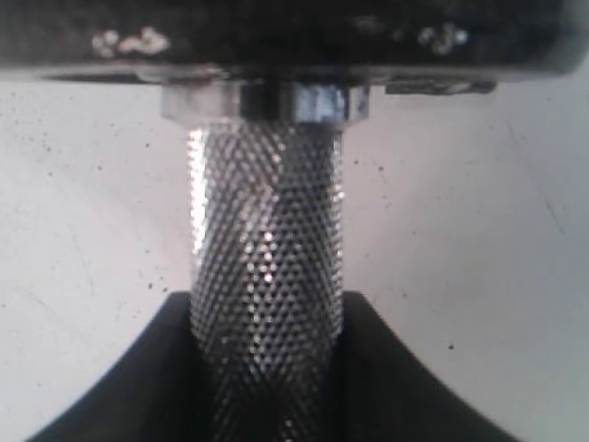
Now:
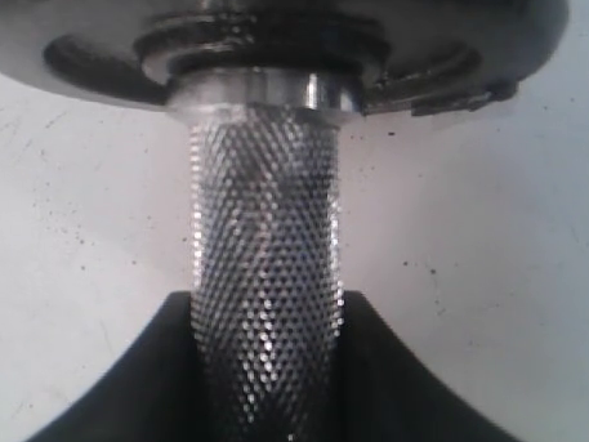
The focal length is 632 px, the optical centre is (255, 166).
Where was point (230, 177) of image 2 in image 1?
moved
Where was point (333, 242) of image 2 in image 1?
moved
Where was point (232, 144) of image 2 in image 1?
moved
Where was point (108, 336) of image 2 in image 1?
[77, 239]
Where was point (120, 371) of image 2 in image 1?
on the gripper
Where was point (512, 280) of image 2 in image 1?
[453, 174]
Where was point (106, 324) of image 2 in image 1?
[74, 227]
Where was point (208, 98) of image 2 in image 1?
moved
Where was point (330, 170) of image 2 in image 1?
moved
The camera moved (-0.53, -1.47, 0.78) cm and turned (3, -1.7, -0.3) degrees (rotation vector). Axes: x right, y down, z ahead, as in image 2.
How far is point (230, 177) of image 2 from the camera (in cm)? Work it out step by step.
Same point in image 1: it moved, so can't triangulate
Depth by eye: about 8.9 cm
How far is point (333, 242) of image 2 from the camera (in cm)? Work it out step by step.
Same point in image 1: it moved, so can't triangulate
Depth by eye: about 9.5 cm
